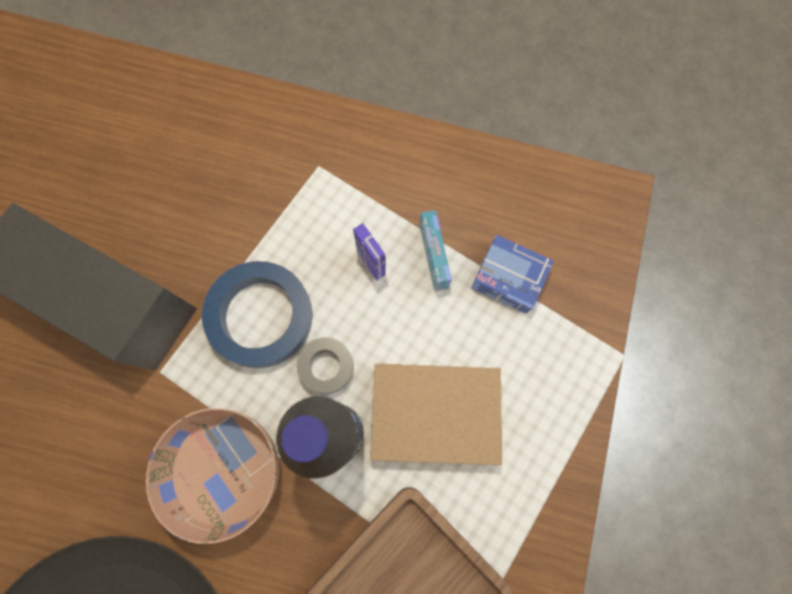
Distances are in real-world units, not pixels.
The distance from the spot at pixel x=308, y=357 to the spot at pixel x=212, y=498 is 6.5 inches.
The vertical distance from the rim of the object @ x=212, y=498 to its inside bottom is 1.7 inches.
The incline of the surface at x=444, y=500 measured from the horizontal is 0°.
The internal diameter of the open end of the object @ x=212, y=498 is 4.6 inches.
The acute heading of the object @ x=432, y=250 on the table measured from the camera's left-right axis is 79°.
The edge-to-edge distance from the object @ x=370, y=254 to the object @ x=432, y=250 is 1.9 inches.
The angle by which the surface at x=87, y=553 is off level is 22°.
